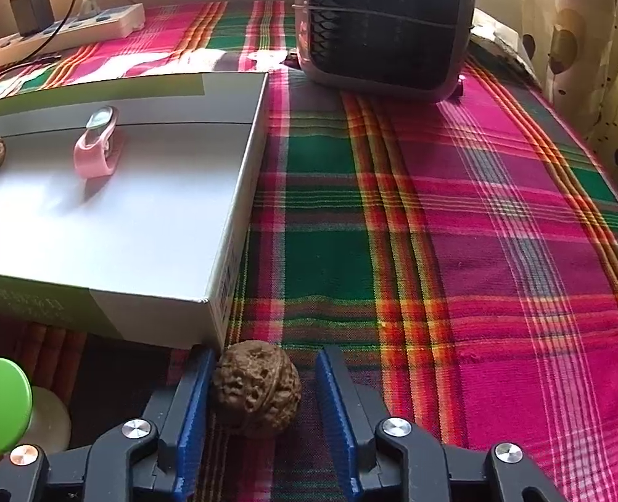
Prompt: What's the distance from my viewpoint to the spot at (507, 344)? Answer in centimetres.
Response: 13.8cm

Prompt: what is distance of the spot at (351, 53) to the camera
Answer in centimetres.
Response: 22.5cm

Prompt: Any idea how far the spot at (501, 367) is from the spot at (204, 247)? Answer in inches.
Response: 5.2in

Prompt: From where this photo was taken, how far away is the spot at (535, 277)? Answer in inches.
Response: 6.3in

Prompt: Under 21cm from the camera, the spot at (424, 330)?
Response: yes

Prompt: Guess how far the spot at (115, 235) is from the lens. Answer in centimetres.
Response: 15.8cm

